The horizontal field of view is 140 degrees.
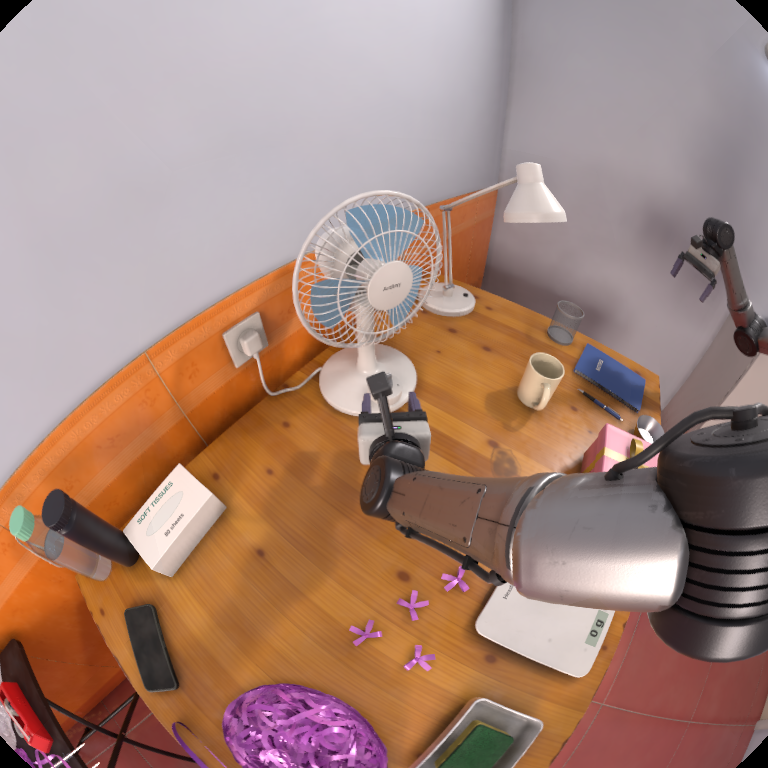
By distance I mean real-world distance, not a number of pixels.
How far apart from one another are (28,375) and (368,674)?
62.4 centimetres

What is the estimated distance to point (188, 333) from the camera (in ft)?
1.468

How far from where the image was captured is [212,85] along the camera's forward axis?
9.95 inches

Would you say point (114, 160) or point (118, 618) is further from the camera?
point (118, 618)

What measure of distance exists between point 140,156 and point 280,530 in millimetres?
594

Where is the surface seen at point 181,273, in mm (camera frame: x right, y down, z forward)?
(-313, -171, 395)

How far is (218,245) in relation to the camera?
0.426 metres

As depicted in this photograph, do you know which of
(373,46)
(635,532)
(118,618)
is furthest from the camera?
(373,46)

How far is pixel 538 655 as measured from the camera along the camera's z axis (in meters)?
0.289

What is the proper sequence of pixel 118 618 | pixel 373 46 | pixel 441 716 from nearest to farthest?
pixel 441 716 → pixel 118 618 → pixel 373 46

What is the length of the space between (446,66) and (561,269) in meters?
1.086

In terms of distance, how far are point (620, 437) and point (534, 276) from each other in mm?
1237

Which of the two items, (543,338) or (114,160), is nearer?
(114,160)

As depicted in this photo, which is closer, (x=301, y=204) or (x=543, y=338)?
(x=301, y=204)

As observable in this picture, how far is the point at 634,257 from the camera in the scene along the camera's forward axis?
102.5cm

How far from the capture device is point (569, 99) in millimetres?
757

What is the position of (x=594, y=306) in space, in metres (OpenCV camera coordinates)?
(1.063, -0.391, 1.306)

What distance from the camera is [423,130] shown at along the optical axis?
662mm

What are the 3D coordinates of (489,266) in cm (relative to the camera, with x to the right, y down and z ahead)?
(57.6, -64.2, 156.7)

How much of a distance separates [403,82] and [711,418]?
86.0 cm

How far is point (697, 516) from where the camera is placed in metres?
0.067

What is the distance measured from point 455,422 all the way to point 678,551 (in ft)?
1.748

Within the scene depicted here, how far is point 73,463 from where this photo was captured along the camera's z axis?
1.049 ft
